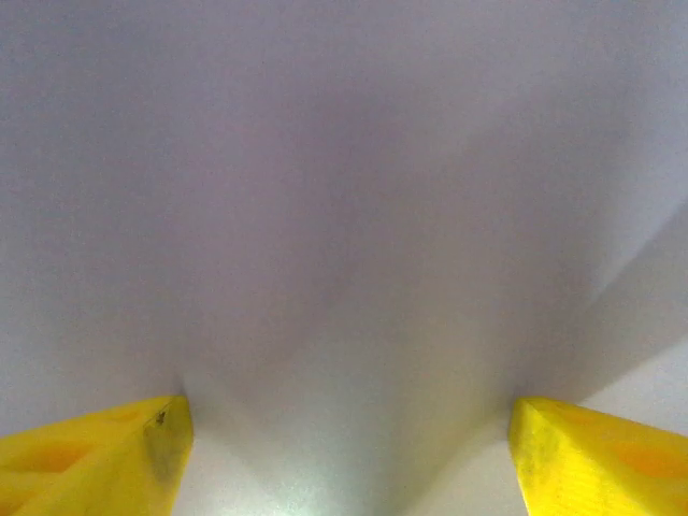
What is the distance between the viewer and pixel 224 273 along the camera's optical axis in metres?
0.081

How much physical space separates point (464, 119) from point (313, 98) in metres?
0.026

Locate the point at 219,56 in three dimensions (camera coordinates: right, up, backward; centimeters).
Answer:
(-2.0, 3.3, -6.9)

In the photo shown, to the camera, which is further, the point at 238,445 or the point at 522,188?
the point at 238,445

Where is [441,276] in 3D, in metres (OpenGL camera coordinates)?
(0.019, -0.004, -0.081)

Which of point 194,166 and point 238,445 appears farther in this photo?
point 238,445

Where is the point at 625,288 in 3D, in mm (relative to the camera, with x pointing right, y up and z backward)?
(55, -6, -82)

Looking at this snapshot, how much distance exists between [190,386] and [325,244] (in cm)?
4.3

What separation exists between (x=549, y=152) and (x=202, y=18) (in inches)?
2.44

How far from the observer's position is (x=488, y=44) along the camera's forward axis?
68 mm

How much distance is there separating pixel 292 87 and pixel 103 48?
3.1 cm

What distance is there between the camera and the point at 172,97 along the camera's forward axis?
7.1 cm

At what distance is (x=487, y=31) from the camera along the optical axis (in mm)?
67

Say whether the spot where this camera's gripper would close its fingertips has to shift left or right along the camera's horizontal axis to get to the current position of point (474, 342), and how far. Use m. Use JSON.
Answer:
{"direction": "right", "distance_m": 0.025}

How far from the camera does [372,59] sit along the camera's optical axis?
6.8 cm

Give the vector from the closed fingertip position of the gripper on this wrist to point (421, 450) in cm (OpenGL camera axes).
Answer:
(1.7, -1.4, 0.0)

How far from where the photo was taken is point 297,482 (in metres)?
0.099

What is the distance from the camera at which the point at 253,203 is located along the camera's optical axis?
3.02 inches

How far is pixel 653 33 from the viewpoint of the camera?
67 millimetres

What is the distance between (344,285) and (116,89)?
0.052 m

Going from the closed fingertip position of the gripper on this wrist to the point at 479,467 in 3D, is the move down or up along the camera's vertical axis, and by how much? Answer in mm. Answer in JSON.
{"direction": "down", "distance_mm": 19}

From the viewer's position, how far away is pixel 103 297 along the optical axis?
83mm

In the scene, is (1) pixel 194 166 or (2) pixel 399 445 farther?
(2) pixel 399 445

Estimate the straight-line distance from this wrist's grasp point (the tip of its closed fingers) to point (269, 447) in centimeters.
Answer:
2.2

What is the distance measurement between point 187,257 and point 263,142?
1.04 inches
